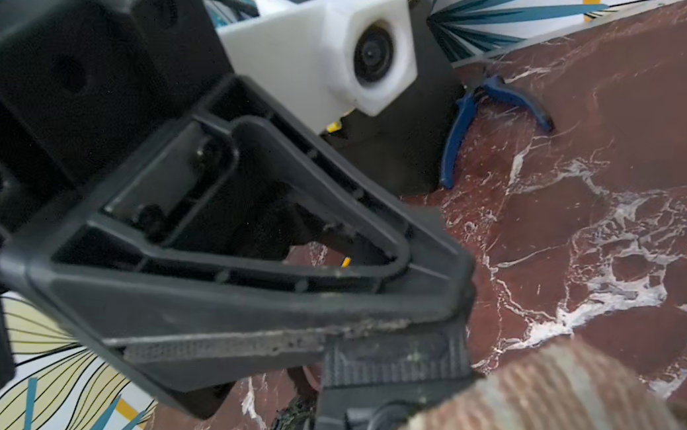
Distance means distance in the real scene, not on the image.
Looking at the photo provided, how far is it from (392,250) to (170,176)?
2.05 inches

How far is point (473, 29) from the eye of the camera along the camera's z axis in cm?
57.3

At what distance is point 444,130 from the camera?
0.49 metres

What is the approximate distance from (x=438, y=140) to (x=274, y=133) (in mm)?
388

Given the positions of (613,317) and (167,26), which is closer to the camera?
(167,26)

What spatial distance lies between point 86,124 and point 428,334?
83 millimetres

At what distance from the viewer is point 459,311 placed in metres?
0.08

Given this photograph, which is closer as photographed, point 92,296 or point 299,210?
point 92,296

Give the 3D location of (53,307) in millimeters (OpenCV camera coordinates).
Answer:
(-56, 18, 96)

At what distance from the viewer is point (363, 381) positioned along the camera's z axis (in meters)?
0.08

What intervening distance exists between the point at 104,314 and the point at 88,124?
0.04 metres

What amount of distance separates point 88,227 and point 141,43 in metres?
0.04

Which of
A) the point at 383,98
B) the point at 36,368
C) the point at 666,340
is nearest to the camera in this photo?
the point at 383,98

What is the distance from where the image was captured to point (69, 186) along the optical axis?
0.11m

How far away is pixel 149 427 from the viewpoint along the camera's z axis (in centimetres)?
64.9

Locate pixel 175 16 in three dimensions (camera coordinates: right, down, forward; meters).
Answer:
(-0.036, -0.041, 0.114)

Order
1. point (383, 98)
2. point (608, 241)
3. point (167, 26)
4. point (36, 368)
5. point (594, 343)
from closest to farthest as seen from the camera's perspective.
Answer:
point (167, 26) → point (383, 98) → point (594, 343) → point (608, 241) → point (36, 368)

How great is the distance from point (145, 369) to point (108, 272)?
1.24 inches

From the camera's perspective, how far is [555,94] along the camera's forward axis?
16.74 inches

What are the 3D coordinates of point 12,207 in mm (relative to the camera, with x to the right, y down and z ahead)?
(-66, 0, 103)

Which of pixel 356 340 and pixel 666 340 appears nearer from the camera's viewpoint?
pixel 356 340

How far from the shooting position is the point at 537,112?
0.40 m

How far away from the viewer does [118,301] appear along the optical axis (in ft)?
0.30
